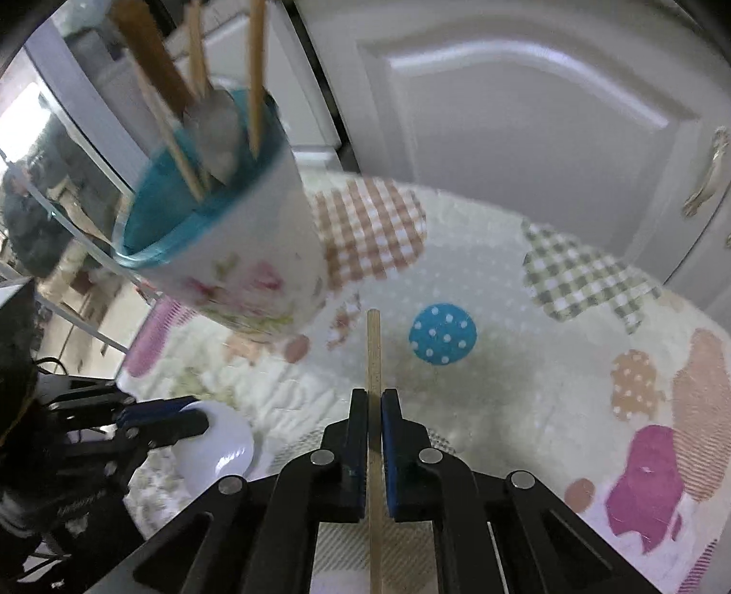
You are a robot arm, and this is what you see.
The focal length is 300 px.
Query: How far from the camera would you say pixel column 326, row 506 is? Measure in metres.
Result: approx. 0.061m
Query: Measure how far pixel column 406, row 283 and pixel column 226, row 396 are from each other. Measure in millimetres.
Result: approx. 153mm
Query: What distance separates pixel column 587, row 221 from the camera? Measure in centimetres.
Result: approx. 24.8cm
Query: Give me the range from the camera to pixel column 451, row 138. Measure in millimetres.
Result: approx. 274mm
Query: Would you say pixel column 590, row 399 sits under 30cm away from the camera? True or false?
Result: true
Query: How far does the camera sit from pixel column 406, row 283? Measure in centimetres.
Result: approx. 20.1cm
